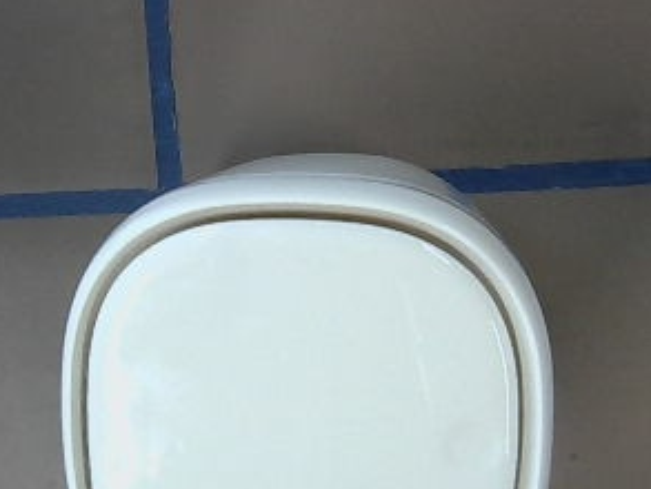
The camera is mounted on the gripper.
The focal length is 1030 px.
How far does the surface at (152, 105) lie from the point of view of this shot?
(a) 15.5 inches
(b) 7.3 inches

(a)

How far does the surface at (341, 52) lie from the point of view of this shot?
(a) 15.1 inches
(b) 10.4 inches

(a)

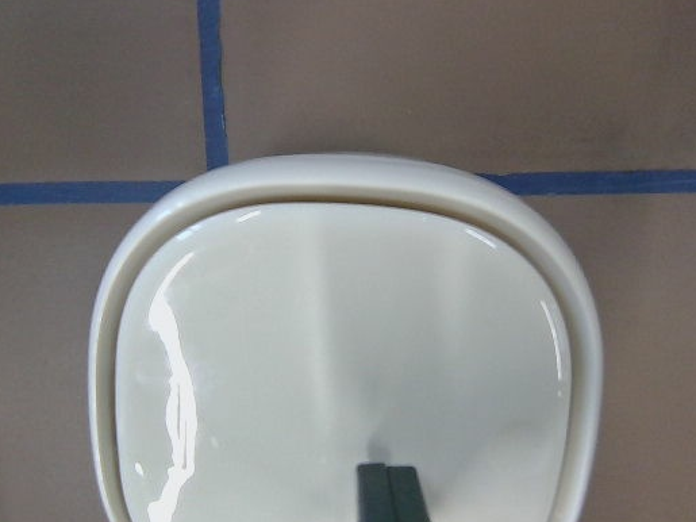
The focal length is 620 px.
How far does the surface at (503, 246) lie from the point of view of this shot?
(a) 5.7 inches
(b) 53.5 inches
(c) 12.1 inches
(d) 25.4 inches

(a)

How far does the surface at (187, 371) lie from the point of view of this shot?
(a) 2.2 inches
(b) 6.2 inches
(c) 3.7 inches

(b)

